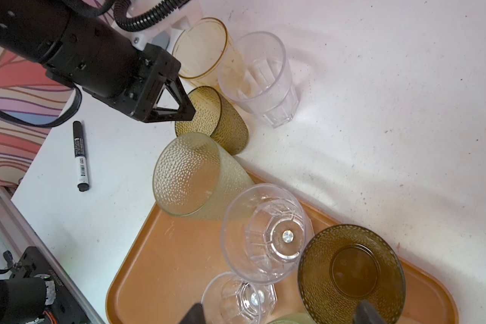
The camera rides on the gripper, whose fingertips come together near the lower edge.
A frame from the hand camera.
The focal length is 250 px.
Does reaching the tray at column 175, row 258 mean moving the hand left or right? left
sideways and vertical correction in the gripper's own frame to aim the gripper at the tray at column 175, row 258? left by 0.137 m; down by 0.175 m
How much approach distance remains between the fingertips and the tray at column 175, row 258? 0.207 m
